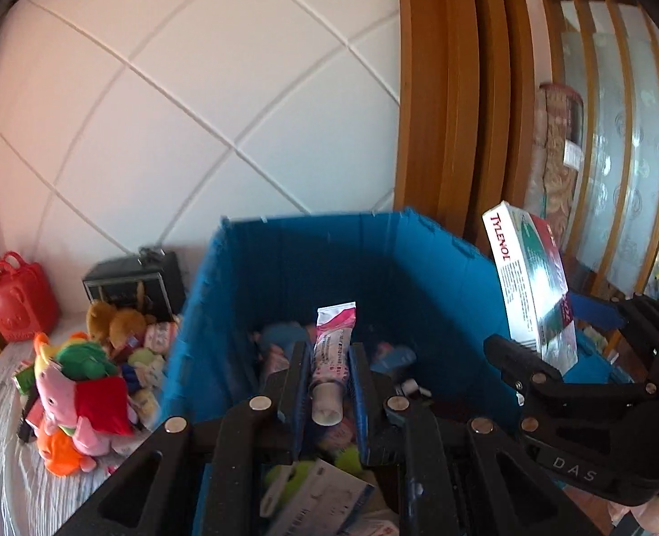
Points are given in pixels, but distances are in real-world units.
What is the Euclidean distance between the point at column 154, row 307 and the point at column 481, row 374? ~735 mm
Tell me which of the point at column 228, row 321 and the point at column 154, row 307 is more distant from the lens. the point at column 154, row 307
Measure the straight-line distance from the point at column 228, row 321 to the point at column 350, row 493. ~277 mm
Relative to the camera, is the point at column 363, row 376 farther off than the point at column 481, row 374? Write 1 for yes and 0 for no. 0
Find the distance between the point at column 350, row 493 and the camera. ~221 mm
